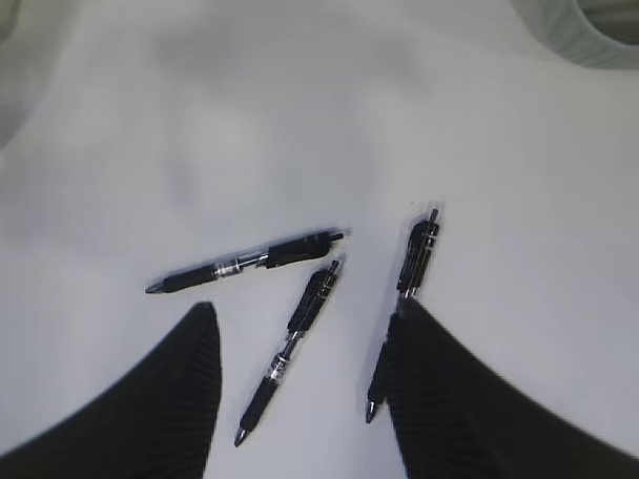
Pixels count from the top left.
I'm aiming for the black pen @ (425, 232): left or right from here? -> right
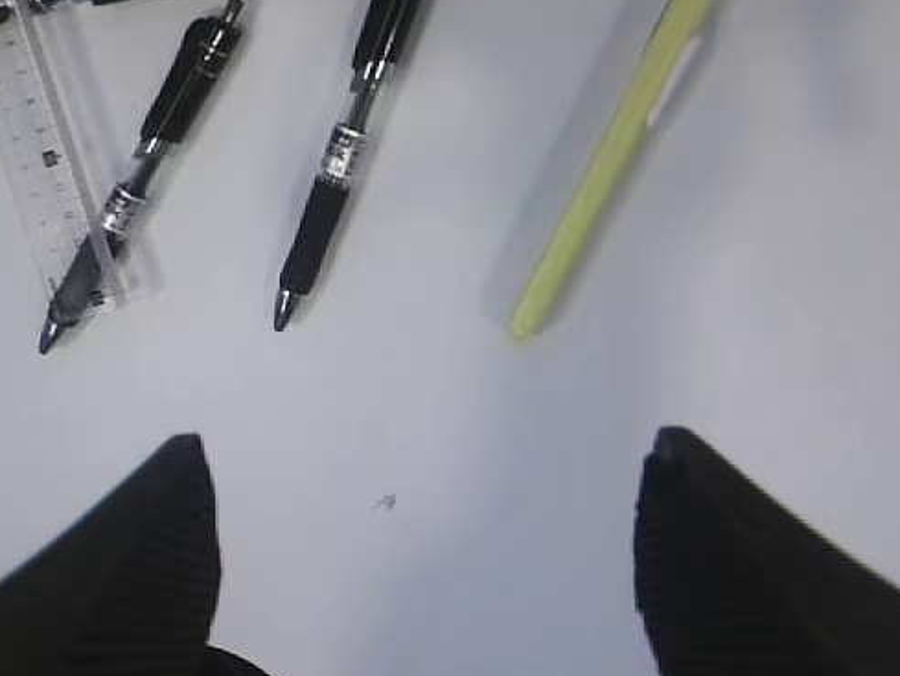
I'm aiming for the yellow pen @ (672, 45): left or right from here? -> right
